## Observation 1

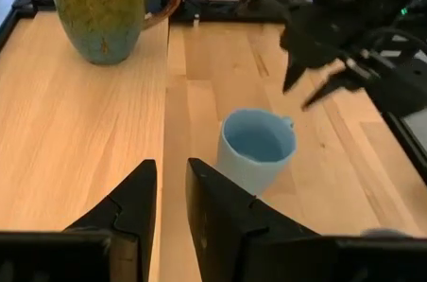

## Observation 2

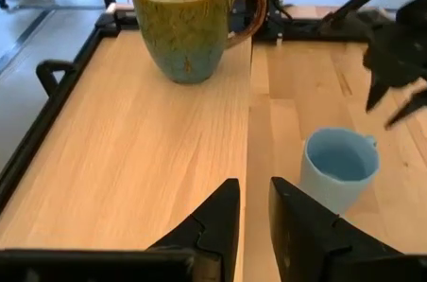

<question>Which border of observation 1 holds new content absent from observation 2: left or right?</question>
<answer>Right.</answer>
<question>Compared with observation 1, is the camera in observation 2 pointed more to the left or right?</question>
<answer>Left.</answer>
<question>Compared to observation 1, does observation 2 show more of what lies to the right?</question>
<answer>No.</answer>
